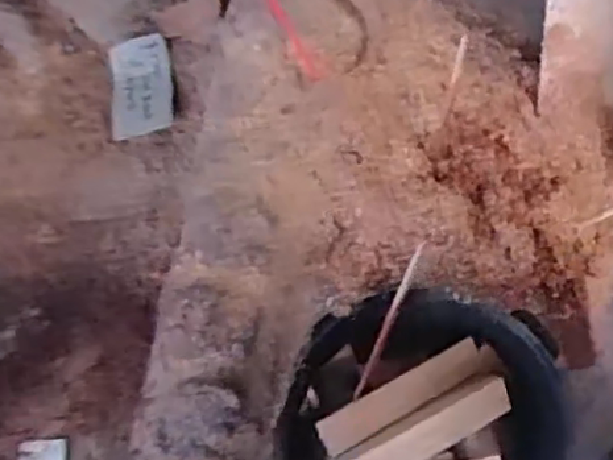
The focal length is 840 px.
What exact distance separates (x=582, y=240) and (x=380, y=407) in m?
0.372

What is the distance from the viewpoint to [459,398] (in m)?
0.766

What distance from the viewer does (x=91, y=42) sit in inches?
55.62

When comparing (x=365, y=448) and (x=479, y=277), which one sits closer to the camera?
(x=365, y=448)

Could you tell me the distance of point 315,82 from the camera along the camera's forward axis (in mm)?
1065

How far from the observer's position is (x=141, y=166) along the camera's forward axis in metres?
1.316

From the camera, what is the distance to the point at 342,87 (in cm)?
106.5

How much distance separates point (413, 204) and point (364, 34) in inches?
9.72

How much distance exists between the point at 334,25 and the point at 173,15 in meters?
0.364

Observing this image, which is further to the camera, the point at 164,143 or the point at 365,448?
the point at 164,143

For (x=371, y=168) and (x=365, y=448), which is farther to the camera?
(x=371, y=168)

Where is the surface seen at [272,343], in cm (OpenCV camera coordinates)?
(-3.7, 12.8, 94.9)

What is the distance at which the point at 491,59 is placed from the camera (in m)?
1.081

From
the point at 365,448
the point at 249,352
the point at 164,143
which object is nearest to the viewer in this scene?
the point at 365,448

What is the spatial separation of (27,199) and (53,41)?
256 millimetres

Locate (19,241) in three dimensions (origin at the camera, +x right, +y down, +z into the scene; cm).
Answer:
(-42.1, 2.4, 134.0)

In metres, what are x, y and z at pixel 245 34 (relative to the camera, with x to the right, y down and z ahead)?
(-0.068, -0.231, 1.076)

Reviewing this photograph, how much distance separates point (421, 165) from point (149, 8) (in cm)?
61.2

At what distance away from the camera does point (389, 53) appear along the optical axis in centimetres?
107.8

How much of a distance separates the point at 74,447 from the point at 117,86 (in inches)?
21.42

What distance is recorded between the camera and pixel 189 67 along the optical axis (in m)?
1.334

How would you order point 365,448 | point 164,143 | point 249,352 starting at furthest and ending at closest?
point 164,143 > point 249,352 > point 365,448

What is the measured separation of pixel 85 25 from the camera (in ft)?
4.622
